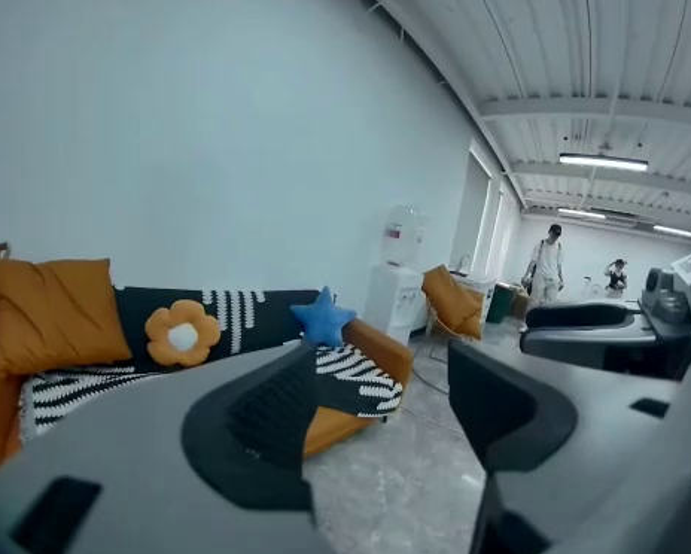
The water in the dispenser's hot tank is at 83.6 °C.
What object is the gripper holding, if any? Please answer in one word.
Nothing
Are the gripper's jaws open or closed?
The gripper's jaws are open.
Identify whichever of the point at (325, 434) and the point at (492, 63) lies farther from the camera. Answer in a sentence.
The point at (492, 63) sits farther back.
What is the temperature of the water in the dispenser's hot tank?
83.6 °C
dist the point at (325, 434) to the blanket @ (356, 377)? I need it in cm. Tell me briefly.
Somewhere around 28.4 cm.
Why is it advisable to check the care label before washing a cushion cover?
The label indicates the washing method and temperature that will help to avoid shrinkage or damage.
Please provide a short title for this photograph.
Gripper View of a Bright Lounge Area
